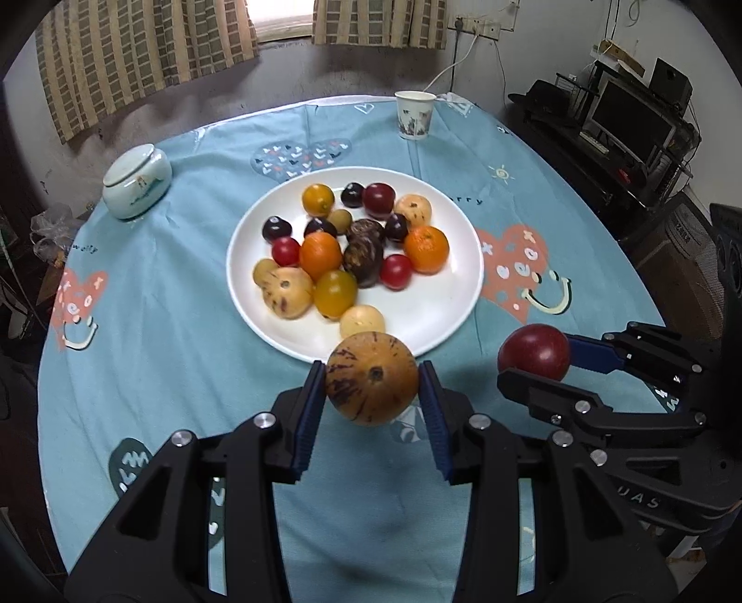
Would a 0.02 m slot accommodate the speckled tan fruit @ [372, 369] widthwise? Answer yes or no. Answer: no
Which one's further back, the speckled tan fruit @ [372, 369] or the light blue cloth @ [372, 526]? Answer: the light blue cloth
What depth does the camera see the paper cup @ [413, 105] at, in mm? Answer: ~394 mm
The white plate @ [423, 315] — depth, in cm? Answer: ~25.8 cm
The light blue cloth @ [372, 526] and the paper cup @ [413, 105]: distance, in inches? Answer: ~21.5 in
